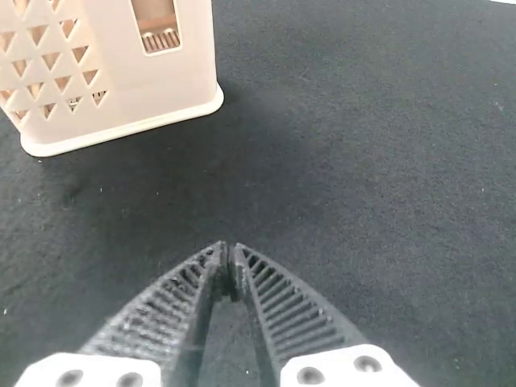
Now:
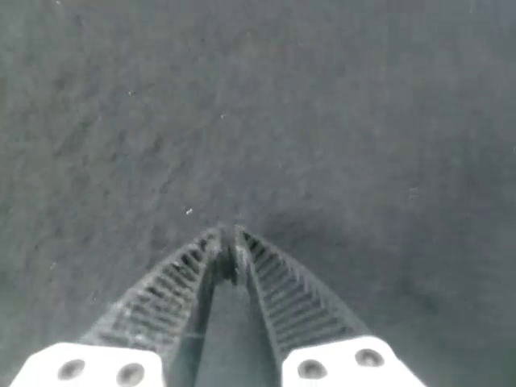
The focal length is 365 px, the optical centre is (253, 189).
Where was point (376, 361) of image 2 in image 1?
on the gripper
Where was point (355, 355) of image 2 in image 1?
on the gripper
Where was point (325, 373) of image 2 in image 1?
on the gripper
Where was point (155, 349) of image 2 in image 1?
on the gripper
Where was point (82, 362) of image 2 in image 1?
on the gripper
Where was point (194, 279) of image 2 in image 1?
on the gripper
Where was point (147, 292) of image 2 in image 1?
on the gripper
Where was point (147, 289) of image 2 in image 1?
on the gripper
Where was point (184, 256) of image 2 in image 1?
on the gripper
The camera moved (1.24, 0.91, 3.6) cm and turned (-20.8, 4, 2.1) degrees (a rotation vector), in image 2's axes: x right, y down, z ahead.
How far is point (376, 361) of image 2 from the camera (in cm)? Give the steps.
Match in image 1: it moves with the camera, so can't triangulate
Estimated depth ≈ 7.8 cm
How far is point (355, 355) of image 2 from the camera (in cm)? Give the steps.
Match in image 1: it moves with the camera, so can't triangulate
Estimated depth ≈ 7.8 cm
